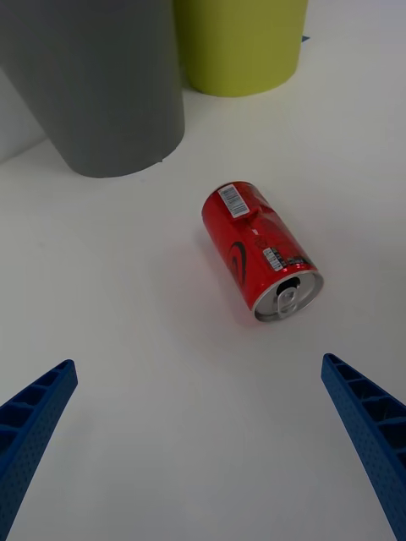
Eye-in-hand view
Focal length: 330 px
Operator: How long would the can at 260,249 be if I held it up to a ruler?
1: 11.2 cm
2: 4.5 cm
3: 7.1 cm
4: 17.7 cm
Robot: 1
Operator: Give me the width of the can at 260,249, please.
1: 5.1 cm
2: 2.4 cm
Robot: 1
